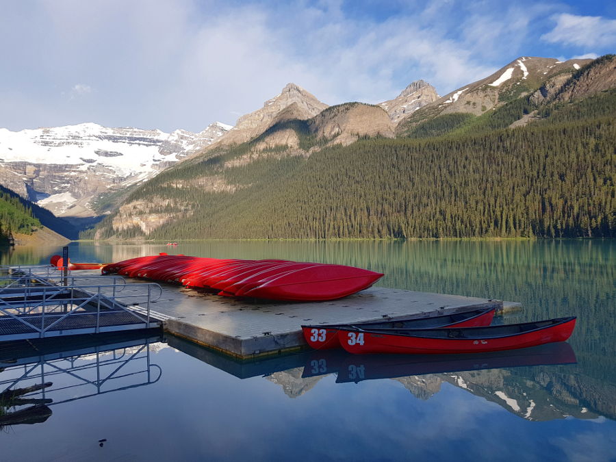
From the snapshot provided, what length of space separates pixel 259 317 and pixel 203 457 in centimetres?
720

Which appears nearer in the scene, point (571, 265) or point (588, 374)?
point (588, 374)

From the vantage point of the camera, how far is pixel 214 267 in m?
20.4

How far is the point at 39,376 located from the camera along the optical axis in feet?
32.7

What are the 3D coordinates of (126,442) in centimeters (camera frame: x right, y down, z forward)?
(-280, 326, 677)

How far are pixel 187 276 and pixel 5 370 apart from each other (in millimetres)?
10006

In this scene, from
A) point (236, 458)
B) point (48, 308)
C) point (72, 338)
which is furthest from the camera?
point (48, 308)

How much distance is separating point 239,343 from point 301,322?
2.57m

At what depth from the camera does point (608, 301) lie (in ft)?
63.6

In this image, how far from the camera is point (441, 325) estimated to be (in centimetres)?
1352

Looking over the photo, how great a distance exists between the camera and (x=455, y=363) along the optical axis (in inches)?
433

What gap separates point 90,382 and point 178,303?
7072 millimetres

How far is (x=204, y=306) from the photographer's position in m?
15.6

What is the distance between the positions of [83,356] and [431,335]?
9.38m

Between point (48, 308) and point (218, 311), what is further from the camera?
point (48, 308)

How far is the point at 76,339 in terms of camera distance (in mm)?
13953

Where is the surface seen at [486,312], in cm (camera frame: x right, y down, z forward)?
(585, 266, 1435)

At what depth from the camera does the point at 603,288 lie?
75.8 feet

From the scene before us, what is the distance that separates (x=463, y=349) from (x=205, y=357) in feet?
22.1

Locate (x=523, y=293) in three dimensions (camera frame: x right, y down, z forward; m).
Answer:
(10.75, 3.10, 21.84)

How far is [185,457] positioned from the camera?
20.9 ft

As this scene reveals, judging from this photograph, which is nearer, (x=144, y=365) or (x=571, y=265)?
(x=144, y=365)

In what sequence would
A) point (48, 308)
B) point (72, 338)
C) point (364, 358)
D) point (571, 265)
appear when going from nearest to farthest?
1. point (364, 358)
2. point (72, 338)
3. point (48, 308)
4. point (571, 265)
